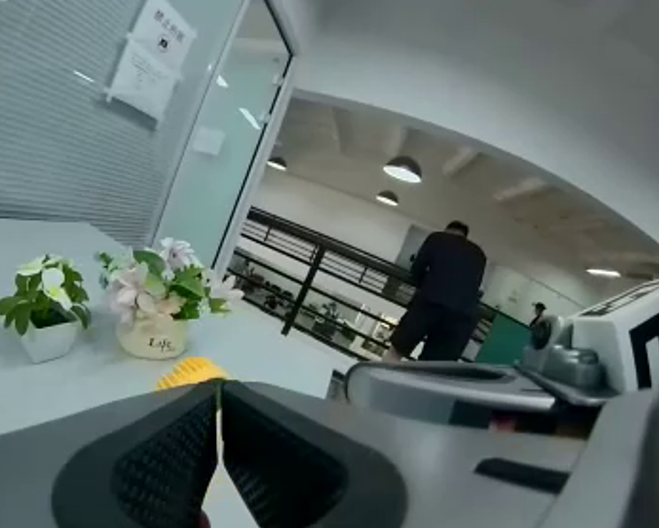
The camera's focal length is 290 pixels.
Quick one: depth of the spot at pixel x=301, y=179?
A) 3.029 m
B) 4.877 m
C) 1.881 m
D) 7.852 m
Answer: B
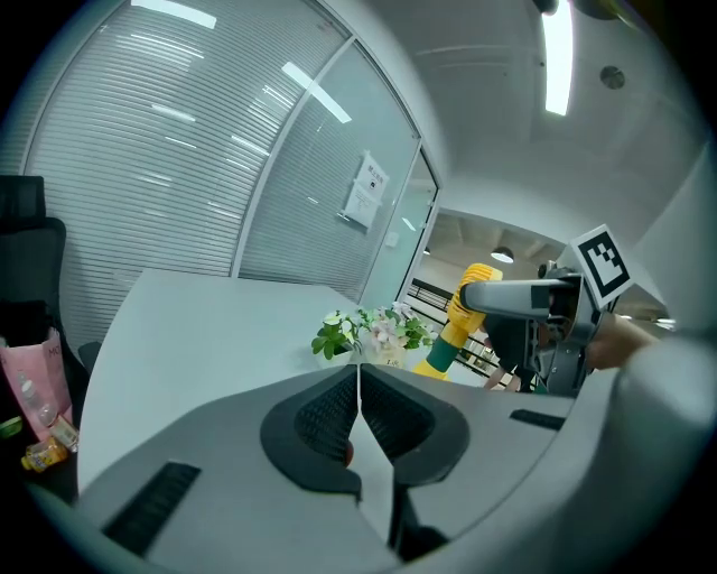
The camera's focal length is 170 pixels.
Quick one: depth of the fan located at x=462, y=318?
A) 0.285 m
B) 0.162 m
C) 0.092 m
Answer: B
